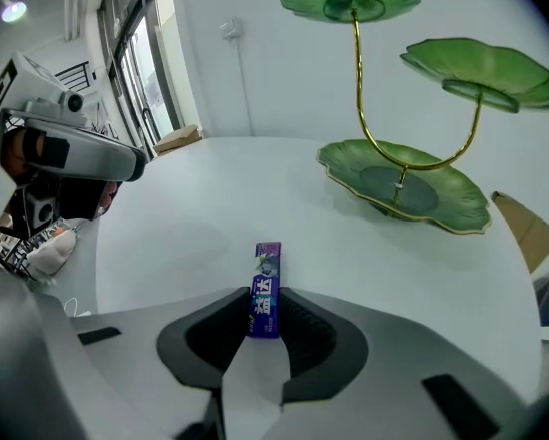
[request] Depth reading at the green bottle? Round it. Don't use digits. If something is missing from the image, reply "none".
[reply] none
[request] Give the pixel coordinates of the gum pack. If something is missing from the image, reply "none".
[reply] (x=266, y=303)
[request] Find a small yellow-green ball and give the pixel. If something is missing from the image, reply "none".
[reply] none
